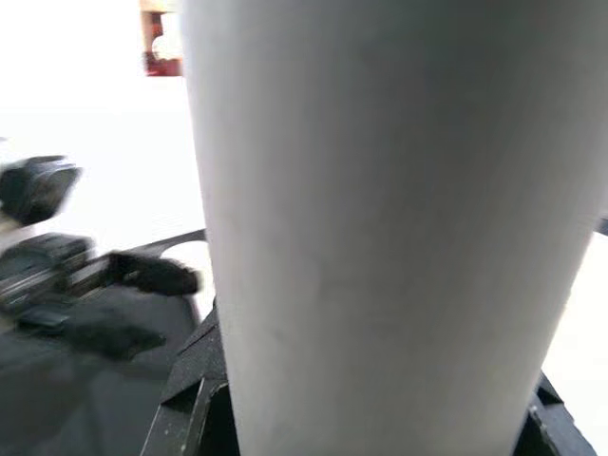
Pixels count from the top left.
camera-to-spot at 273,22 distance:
4.1 cm
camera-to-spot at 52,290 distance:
24.1 cm
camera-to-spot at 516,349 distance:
5.2 cm
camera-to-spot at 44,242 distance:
24.5 cm
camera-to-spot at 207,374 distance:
6.6 cm
